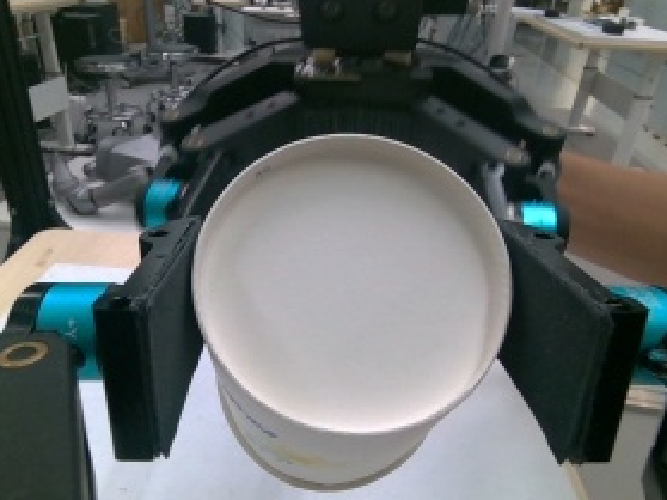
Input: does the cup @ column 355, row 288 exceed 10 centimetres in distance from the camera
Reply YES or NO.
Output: NO.
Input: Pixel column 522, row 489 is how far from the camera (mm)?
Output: 375
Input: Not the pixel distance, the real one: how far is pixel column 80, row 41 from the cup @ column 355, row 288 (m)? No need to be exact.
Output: 3.26
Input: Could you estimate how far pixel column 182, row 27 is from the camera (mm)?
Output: 4162
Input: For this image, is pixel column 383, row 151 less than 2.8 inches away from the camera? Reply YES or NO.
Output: NO.
